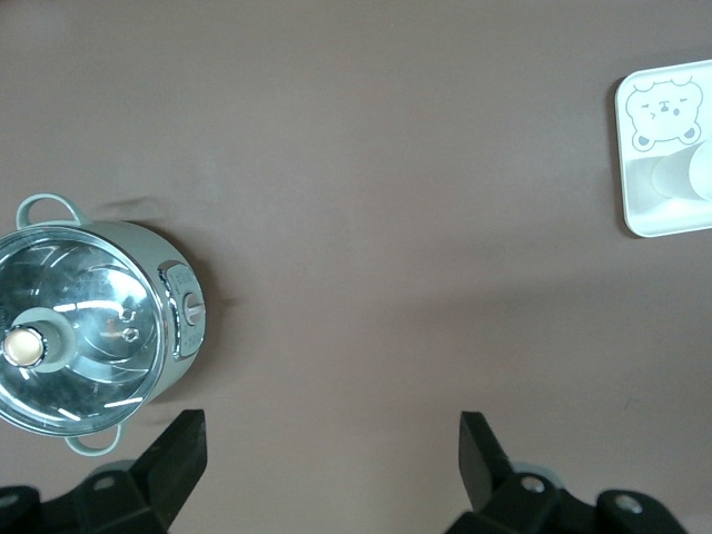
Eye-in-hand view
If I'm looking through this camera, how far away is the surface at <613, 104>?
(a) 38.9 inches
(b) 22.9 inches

(b)

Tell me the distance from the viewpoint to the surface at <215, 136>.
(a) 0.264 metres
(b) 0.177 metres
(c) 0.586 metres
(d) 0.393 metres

(c)

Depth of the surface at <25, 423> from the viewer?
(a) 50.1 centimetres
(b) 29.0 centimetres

(a)

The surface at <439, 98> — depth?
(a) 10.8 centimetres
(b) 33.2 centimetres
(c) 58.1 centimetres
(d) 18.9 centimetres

(c)

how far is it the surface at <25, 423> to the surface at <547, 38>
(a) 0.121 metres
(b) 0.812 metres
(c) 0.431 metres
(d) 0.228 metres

(b)

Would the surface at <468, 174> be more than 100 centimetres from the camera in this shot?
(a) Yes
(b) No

(b)

